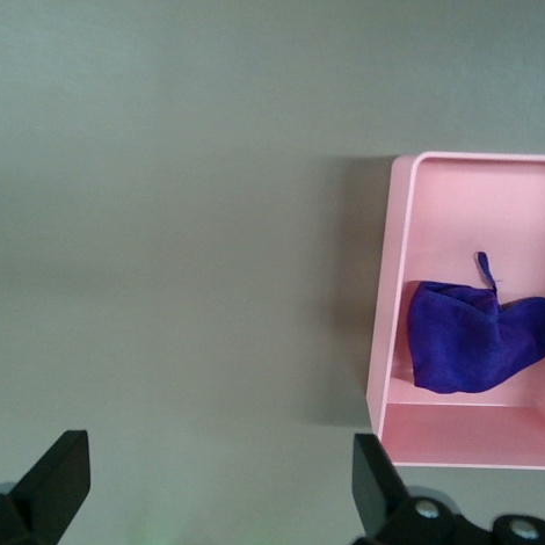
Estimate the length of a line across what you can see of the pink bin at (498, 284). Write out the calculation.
Actual span ≈ 32.8 cm
Opposite edges: (493, 467), (502, 156)
Span in pixels = √((502 - 493)² + (467 - 156)²) = 311 px
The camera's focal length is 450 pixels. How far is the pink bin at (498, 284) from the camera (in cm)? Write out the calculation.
Distance from the camera = focal length · actual span / span in pixels = 450 · 32.8 / 311 = 47.5 cm
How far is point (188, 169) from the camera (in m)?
0.475
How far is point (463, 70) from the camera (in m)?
0.437
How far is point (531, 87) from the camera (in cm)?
44.0
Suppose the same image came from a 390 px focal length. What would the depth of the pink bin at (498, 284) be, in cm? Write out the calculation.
Distance from the camera = focal length · actual span / span in pixels = 390 · 32.8 / 311 = 41.1 cm
